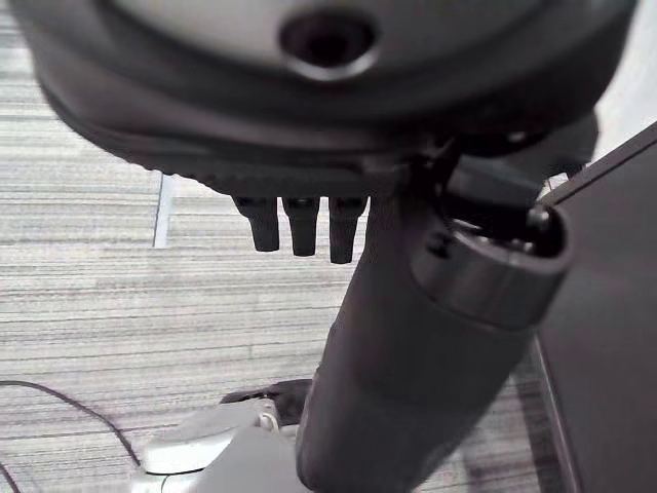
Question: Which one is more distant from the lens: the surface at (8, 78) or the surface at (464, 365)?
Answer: The surface at (8, 78)

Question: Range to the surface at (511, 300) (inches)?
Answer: 2.3 inches

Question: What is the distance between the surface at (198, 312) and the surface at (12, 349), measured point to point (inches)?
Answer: 12.7 inches

